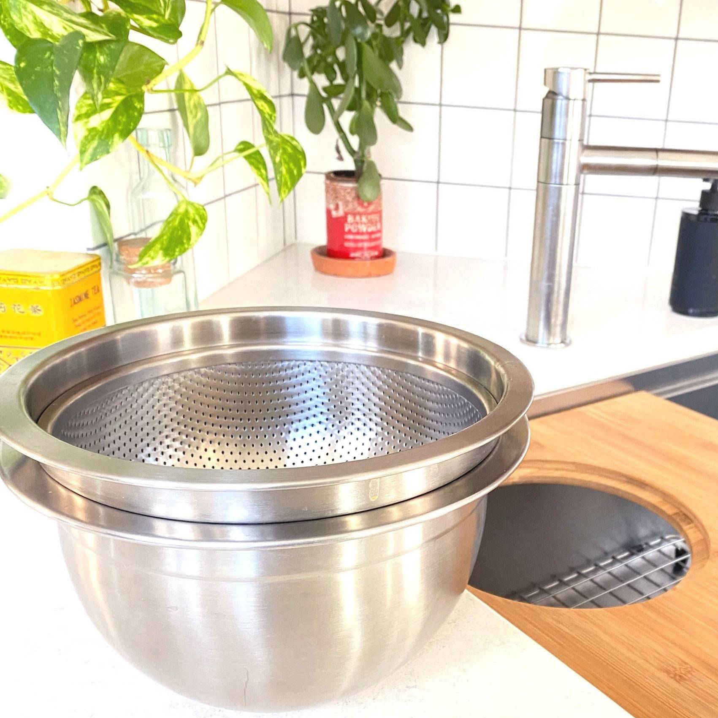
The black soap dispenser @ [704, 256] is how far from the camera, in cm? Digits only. 156.2
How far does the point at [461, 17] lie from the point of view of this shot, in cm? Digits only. 174.8
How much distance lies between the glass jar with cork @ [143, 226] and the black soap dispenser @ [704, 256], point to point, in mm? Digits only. 647
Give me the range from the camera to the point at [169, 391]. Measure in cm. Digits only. 103.4
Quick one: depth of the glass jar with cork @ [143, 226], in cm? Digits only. 140.1
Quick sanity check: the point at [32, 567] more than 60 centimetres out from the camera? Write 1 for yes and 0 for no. 1
